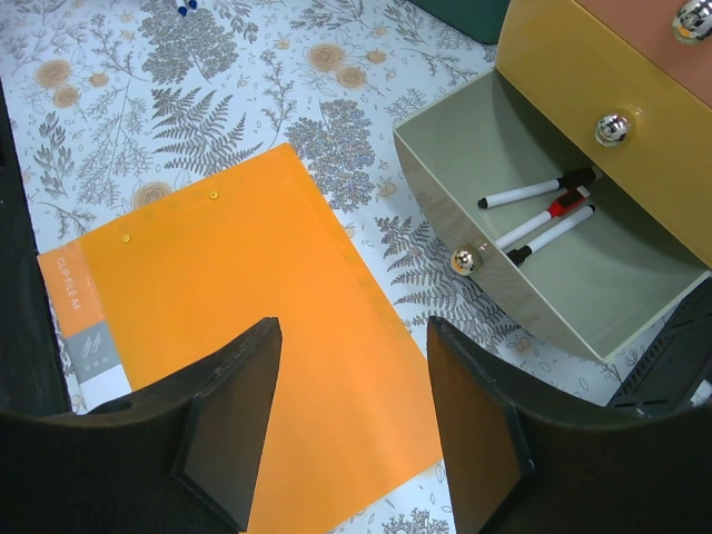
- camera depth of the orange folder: 388 mm
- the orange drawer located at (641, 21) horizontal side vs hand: Right
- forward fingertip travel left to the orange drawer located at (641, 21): 168 mm
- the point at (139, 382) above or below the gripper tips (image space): Below
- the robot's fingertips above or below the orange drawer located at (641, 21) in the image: Below
